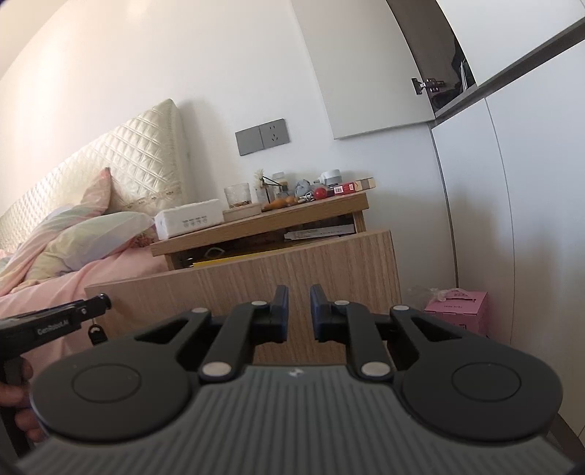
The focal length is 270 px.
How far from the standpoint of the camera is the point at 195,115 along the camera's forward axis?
872mm

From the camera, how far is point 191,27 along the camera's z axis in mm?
822

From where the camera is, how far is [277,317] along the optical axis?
94 millimetres

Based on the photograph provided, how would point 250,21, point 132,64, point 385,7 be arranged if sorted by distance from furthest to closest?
point 132,64
point 250,21
point 385,7

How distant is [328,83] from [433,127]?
373 millimetres

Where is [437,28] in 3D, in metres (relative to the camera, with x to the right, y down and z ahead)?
(0.500, -0.708, 0.681)

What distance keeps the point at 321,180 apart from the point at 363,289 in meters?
0.60

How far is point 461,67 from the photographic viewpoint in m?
0.56

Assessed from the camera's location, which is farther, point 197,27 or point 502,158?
point 197,27

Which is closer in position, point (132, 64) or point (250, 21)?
point (250, 21)

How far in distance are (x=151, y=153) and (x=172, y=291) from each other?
69.2cm

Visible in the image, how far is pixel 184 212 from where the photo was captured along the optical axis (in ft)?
1.70

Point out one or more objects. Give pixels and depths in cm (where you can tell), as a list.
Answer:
- glass (238,196)
- pink carton (459,311): 56.7 cm

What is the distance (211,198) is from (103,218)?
15.97 inches

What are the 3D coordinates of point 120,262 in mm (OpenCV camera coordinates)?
(-389, 79, 505)

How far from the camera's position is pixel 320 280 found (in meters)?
0.23

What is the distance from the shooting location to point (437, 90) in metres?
0.72

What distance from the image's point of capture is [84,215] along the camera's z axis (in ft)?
2.04
